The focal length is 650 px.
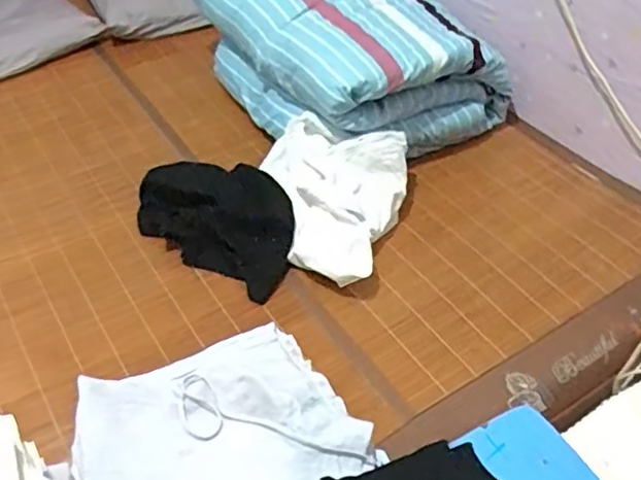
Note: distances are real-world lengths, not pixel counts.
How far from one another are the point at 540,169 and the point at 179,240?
795 mm

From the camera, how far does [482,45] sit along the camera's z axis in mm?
1361

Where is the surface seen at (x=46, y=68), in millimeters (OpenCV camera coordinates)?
(-730, -458, 1727)

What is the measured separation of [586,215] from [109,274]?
3.130 feet

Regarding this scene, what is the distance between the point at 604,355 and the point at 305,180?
62.7 cm

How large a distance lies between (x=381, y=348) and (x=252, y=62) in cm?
74.4

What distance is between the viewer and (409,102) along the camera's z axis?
132.2 centimetres

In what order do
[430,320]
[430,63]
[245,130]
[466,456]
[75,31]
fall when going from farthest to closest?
[75,31], [245,130], [430,63], [430,320], [466,456]

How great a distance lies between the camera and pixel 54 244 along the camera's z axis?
1285 millimetres

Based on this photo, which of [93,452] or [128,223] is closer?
[93,452]

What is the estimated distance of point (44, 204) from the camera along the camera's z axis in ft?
4.496

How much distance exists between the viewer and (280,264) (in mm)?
1224

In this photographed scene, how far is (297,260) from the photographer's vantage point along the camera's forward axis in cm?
120.8

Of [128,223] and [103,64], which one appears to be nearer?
[128,223]

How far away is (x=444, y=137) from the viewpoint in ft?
4.740

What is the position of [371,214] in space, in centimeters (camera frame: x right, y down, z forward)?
(9.8, -4.9, 124.7)

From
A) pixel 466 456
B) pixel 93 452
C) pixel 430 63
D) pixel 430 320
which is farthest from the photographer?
pixel 430 63

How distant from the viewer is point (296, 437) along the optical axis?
0.741 m

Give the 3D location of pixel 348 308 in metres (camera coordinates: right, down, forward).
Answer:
(0.051, 0.123, 1.161)

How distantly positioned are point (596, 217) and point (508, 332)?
356 mm

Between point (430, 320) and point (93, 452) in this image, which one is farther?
point (430, 320)

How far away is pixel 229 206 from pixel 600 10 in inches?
33.39

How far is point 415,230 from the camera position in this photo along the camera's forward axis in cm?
130.2
